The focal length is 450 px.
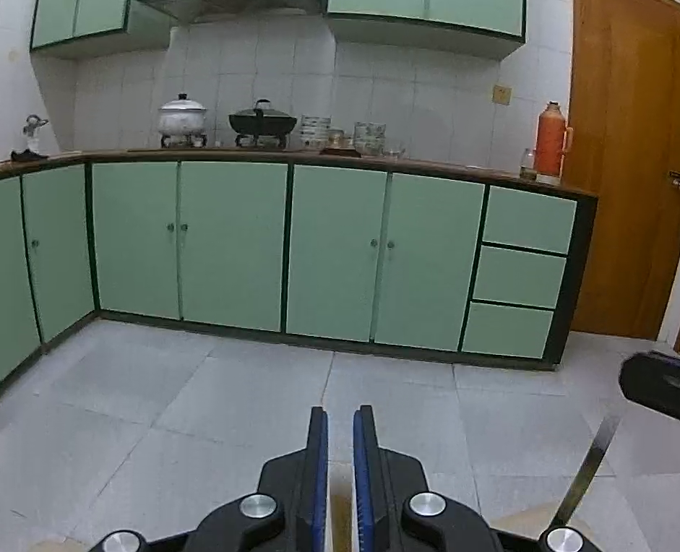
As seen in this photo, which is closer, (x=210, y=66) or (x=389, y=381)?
(x=389, y=381)

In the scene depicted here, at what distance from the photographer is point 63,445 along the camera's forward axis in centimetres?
105.8

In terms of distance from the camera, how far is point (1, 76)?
1498 millimetres

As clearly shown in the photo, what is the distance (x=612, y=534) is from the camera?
0.872 meters

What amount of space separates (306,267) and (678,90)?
2187mm

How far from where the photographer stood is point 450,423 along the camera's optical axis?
1.376m

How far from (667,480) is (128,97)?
2974 millimetres

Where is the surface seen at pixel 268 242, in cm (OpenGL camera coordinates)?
(-27.8, 13.2, -170.9)

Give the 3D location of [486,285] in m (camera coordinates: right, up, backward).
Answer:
(0.568, -0.031, -1.652)

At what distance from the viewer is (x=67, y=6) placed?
154.8cm

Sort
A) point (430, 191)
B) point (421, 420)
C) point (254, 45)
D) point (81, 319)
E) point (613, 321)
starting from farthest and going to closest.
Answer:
point (613, 321) > point (254, 45) > point (81, 319) > point (430, 191) > point (421, 420)

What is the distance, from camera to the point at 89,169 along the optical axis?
1.691 m

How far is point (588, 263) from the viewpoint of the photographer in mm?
2072

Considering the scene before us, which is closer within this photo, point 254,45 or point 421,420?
point 421,420

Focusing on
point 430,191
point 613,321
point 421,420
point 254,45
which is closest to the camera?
point 421,420

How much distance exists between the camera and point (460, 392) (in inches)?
61.29

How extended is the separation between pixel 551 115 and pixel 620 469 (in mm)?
1370

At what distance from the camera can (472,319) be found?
1702 mm

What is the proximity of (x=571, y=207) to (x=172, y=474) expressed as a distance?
1.626m

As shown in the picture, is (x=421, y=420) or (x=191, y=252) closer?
(x=421, y=420)

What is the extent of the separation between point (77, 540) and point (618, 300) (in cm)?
259.2

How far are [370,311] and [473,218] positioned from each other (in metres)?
0.542

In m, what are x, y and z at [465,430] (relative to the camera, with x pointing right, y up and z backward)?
(0.409, -0.498, -1.337)
